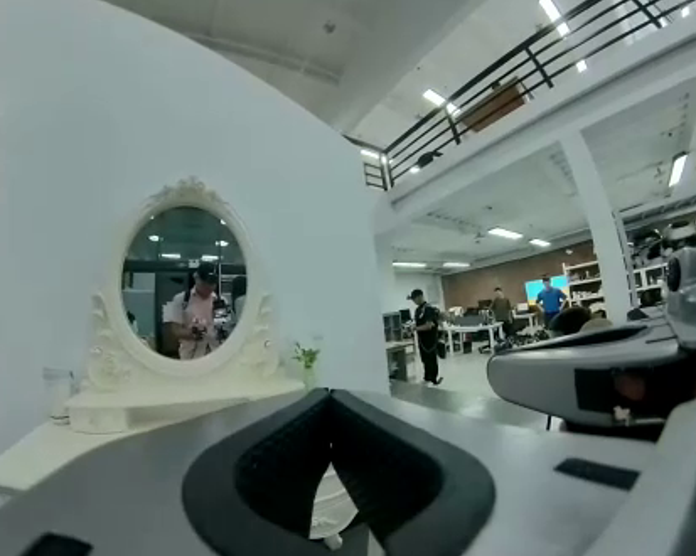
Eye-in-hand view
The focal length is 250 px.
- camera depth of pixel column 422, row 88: 4.33 metres.
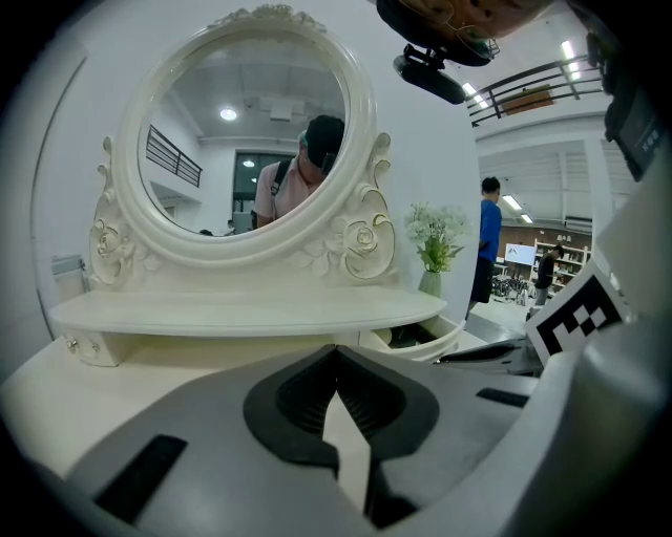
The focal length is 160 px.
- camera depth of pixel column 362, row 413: 0.07 metres.
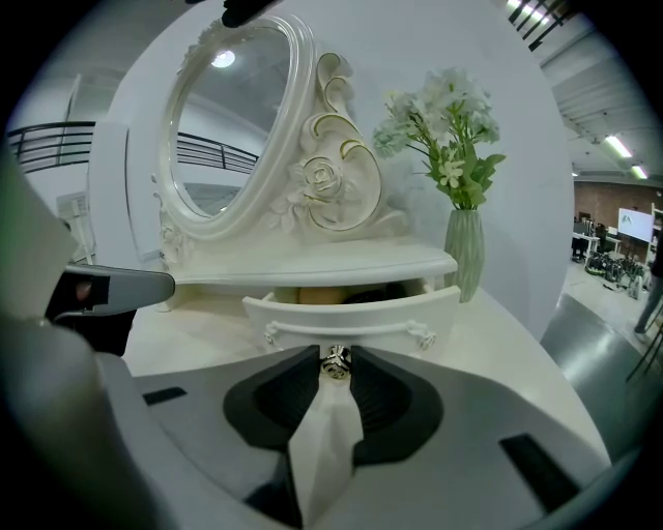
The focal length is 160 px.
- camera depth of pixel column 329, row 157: 0.20 metres.
